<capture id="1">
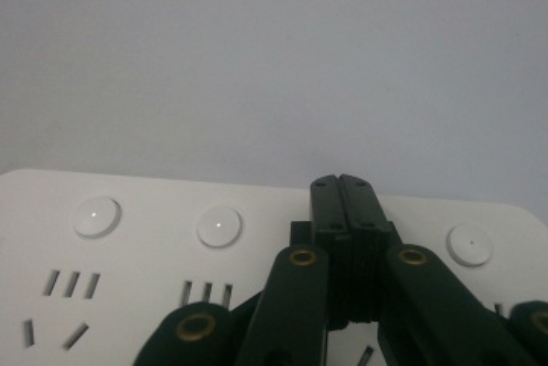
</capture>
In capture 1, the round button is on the right.
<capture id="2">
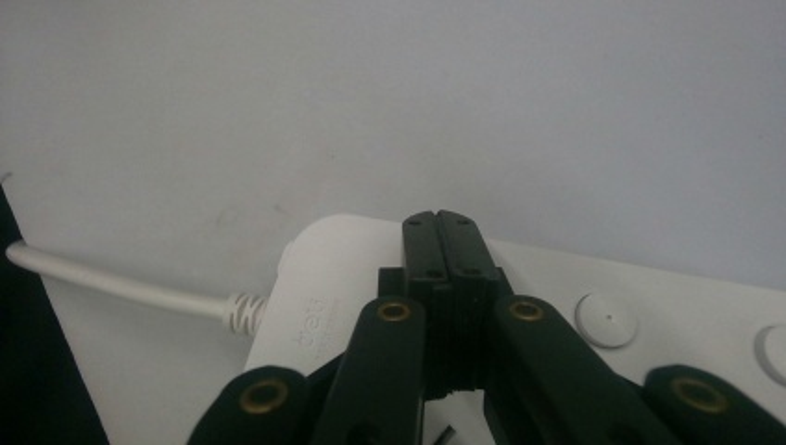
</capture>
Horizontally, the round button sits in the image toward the right.
